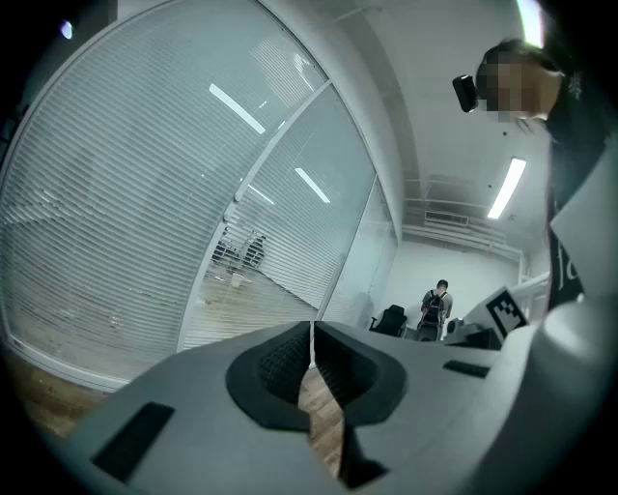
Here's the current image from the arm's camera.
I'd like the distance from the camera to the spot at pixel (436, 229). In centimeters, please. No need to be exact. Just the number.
259

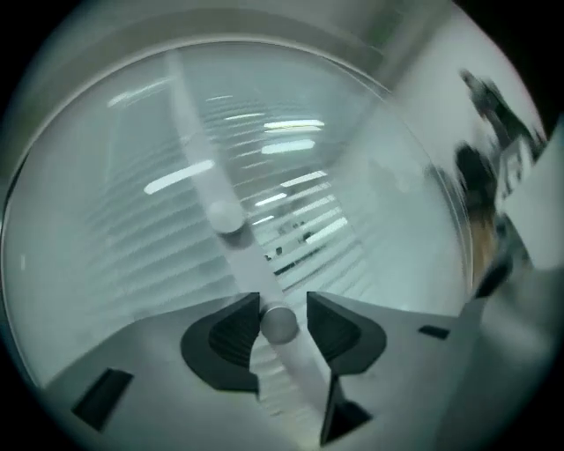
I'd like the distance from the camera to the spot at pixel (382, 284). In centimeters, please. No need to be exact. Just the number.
19

